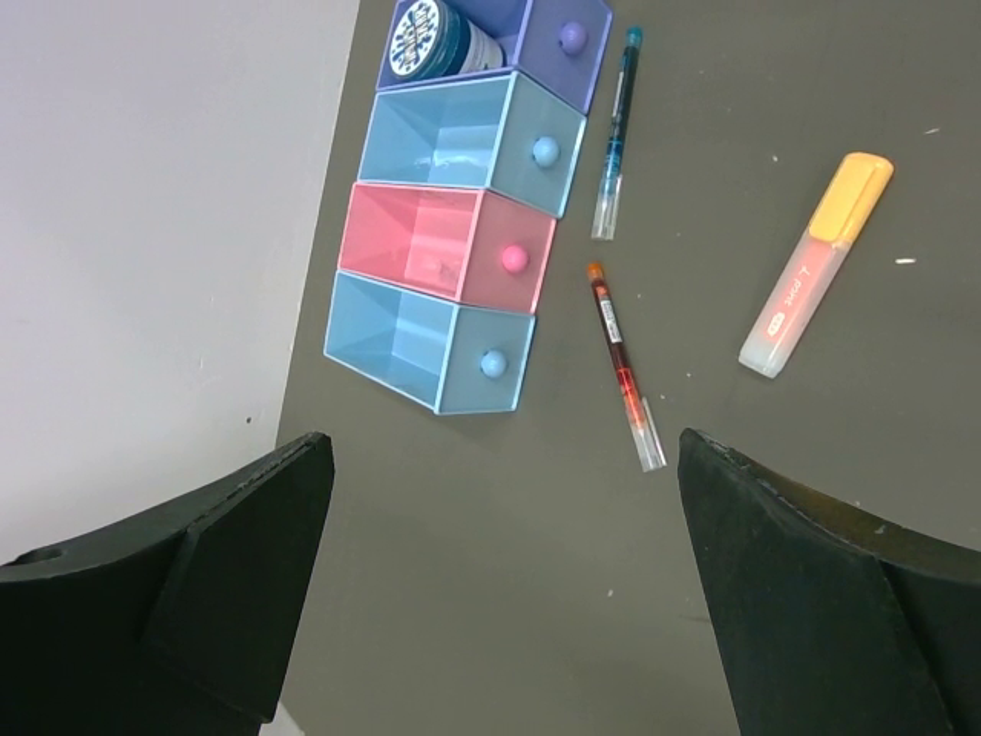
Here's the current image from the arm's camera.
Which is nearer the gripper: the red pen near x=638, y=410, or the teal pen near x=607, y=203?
red pen
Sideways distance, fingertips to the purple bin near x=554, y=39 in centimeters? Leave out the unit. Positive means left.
-3.2
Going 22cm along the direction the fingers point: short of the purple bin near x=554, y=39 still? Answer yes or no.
yes
